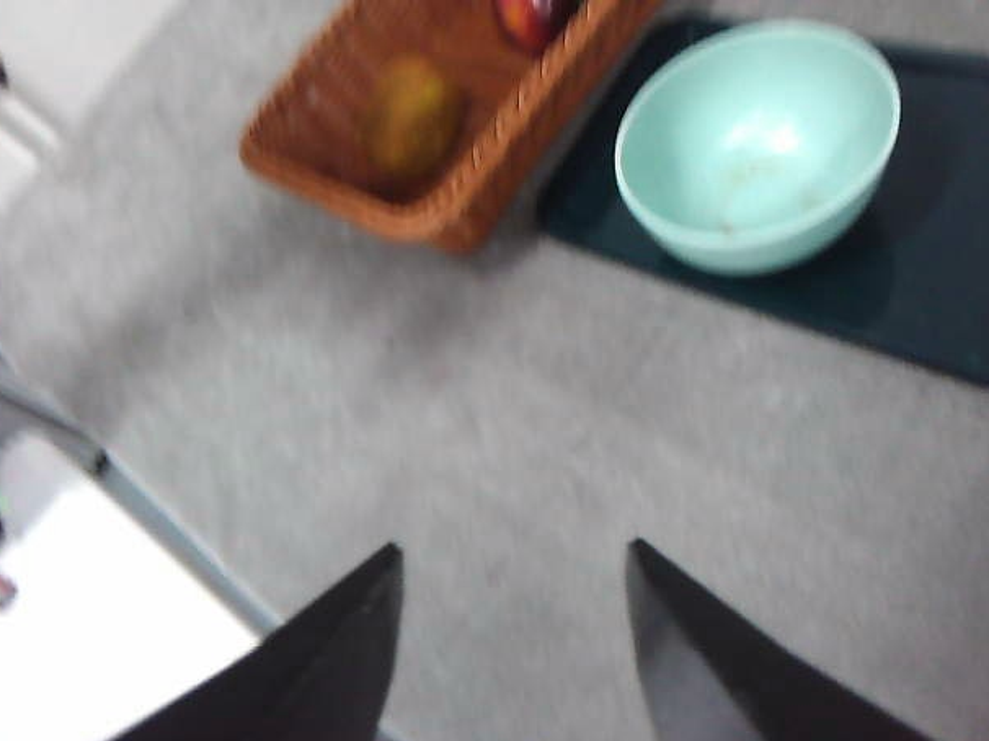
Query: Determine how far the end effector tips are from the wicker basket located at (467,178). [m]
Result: 0.290m
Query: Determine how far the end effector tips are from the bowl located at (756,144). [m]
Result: 0.331m
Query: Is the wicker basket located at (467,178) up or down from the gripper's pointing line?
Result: up
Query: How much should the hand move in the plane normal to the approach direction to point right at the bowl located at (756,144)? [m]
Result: right 0.128m, up 0.052m
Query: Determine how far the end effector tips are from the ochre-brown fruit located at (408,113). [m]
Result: 0.370m
